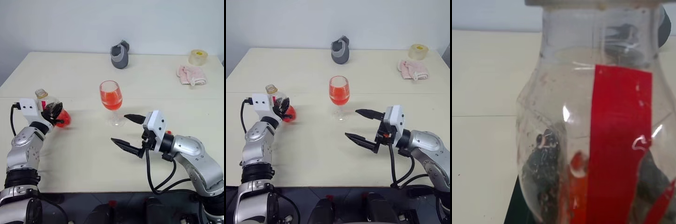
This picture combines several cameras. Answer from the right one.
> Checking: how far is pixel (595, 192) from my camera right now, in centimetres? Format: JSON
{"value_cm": 6.2}
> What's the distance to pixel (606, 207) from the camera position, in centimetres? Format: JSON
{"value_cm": 5.8}
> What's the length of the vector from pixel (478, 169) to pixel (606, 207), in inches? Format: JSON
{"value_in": 6.3}
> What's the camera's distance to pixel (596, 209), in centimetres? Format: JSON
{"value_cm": 5.9}
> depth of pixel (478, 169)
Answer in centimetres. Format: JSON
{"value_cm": 18.3}
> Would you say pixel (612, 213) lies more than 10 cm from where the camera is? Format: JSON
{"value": false}
